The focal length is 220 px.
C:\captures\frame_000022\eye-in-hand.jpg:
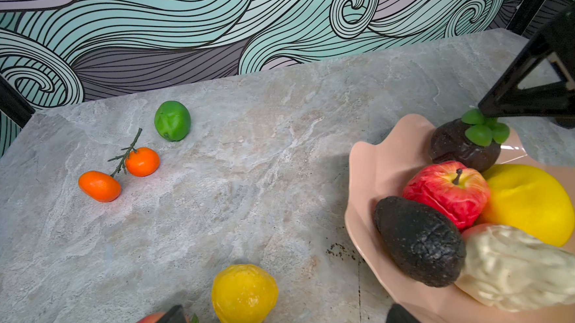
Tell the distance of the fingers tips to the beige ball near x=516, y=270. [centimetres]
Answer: 17.5
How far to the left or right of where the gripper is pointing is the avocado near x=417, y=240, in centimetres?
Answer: right 10.6
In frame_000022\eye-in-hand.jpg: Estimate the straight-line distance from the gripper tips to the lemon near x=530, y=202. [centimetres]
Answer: 23.9
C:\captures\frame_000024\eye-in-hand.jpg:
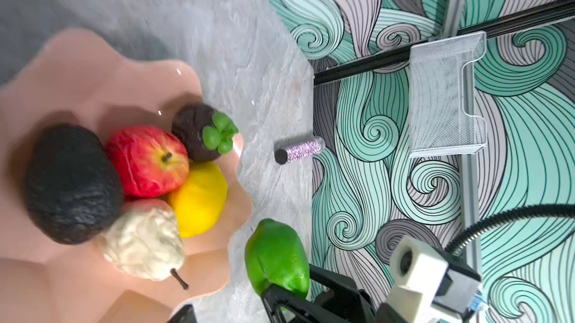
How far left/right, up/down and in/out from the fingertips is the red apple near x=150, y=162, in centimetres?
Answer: left 11.6 / up 2.0 / forward 12.1
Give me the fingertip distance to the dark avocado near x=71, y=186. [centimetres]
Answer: 16.0
